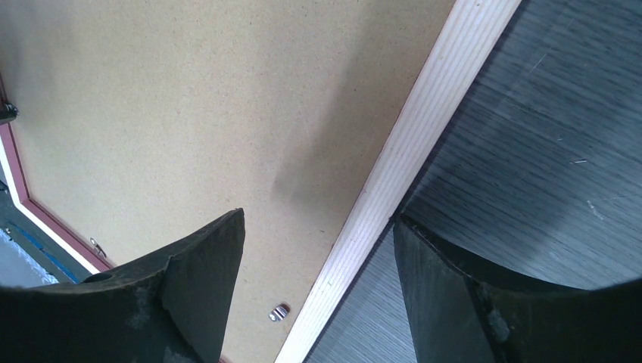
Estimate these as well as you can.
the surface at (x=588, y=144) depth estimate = 107 millimetres
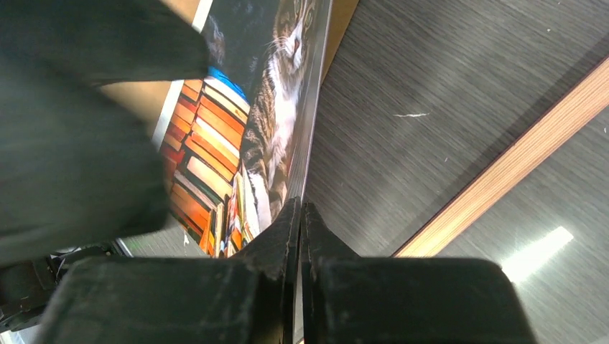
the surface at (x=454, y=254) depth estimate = 231 millimetres
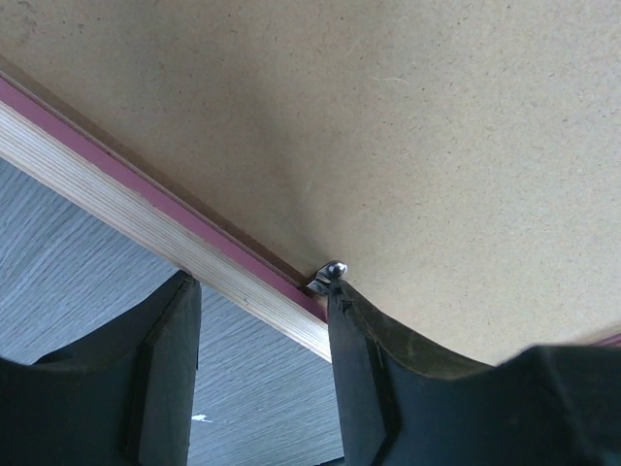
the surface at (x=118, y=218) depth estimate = 115 millimetres
